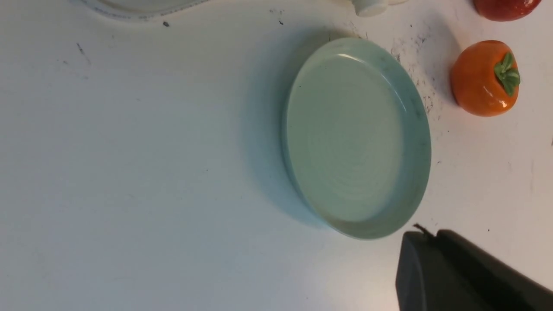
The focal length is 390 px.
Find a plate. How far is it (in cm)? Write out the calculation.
Pixel: (356, 132)
Edge pixels: (356, 39), (356, 237)
Span in pixels = 237 - 39 = 198 px
True span ~ 18.3 cm
Distance from the camera = focal length * true span / span in pixels = 390 * 18.3 / 198 = 36.0 cm
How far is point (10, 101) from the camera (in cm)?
22.1
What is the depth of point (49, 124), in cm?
23.1
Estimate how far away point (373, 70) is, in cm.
38.9
